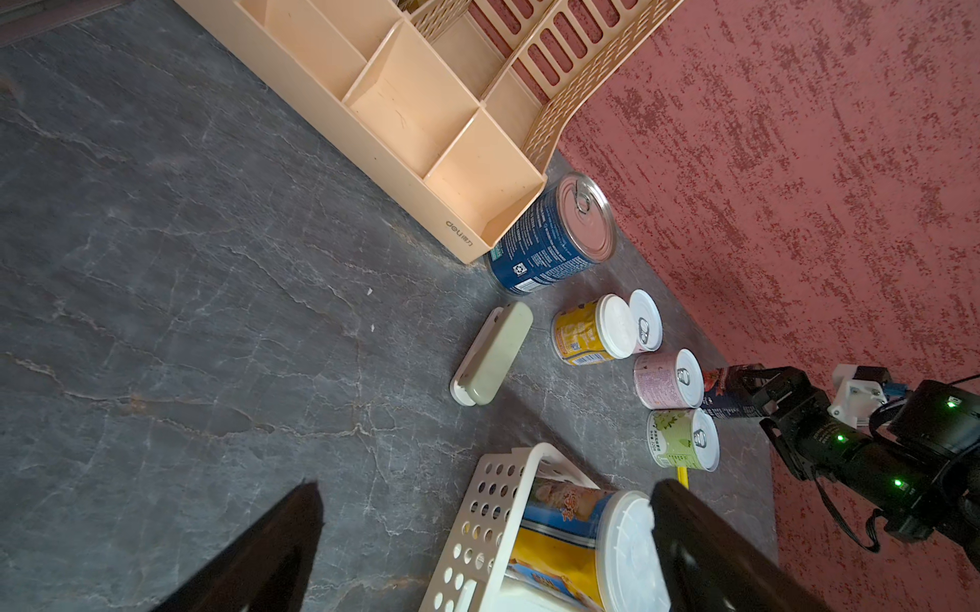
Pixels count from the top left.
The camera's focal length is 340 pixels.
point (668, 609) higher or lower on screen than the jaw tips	lower
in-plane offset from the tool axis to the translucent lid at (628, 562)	right by 78 mm / down by 117 mm
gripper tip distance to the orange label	311 mm
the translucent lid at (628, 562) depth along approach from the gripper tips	46 mm
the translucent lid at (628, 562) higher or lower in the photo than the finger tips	lower
